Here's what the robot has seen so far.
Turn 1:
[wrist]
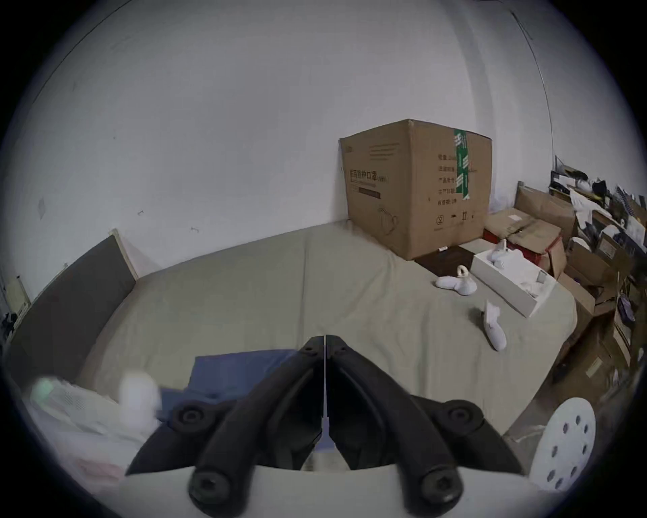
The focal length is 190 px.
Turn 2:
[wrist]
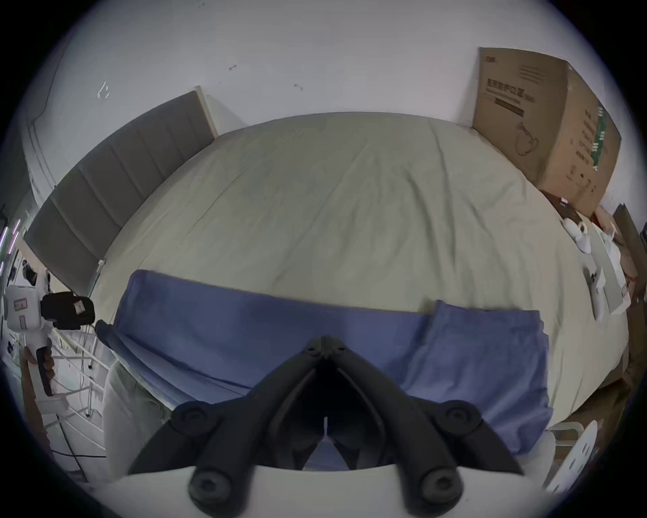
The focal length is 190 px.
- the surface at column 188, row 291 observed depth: 243 mm.
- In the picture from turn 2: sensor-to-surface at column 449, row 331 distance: 161 mm.
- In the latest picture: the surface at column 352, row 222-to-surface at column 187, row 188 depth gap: 190 mm.
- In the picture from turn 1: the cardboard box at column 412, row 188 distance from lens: 544 mm.
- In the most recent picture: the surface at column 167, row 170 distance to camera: 638 mm.
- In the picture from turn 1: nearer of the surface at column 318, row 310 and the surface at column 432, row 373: The surface at column 432, row 373.
